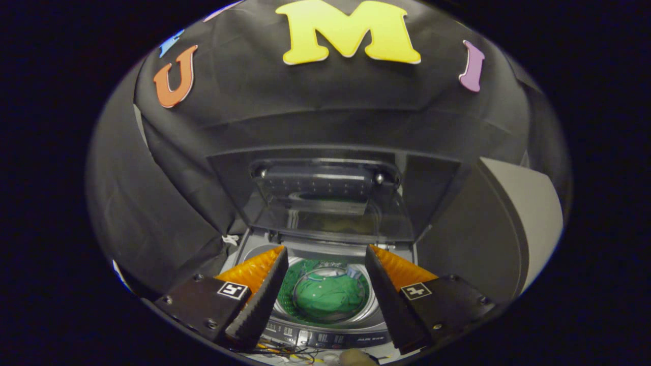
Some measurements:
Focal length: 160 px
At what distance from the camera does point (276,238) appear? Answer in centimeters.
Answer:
Around 30.2 centimeters.
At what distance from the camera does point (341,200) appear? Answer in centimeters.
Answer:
Around 22.0 centimeters.
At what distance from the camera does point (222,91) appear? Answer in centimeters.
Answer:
Around 34.9 centimeters.
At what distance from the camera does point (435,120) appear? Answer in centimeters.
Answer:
Around 43.2 centimeters.
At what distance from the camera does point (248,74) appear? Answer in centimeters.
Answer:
Around 32.1 centimeters.
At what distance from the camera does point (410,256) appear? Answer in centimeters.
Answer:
Around 24.9 centimeters.
